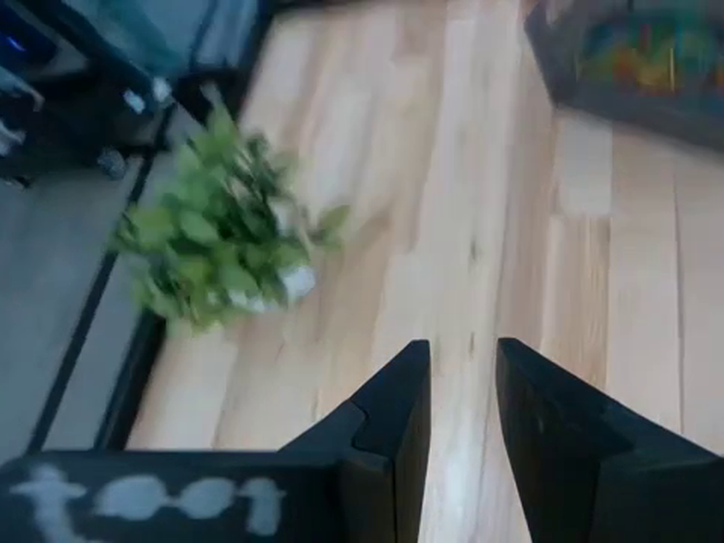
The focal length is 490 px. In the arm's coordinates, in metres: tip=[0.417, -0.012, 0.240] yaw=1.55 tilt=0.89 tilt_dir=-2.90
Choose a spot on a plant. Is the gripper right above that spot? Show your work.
Plant: at (202, 251)
Going straight down, the gripper lands at: (557, 480)
Gap right in the image ≈ -0.193 m
Gap up in the image ≈ 0.130 m
Image right, in the arm's axes = (cos(yaw), sin(yaw)) = (cos(1.55), sin(1.55)) = (0.021, 1.000)
Image up, in the arm's axes = (-sin(yaw), cos(yaw)) = (-1.000, 0.021)
Move = gap right × image right + gap up × image up = -0.193 × (0.021, 1.000) + 0.130 × (-1.000, 0.021) = (-0.134, -0.190) m
Goal = tip + move = (0.417, -0.012) + (-0.134, -0.190) = (0.283, -0.202) m
Distance to move = √((-0.134)² + (-0.190)²) = 0.232 m
Lined up (within 0.02 m)? 0.232 ≥ 0.02, so no
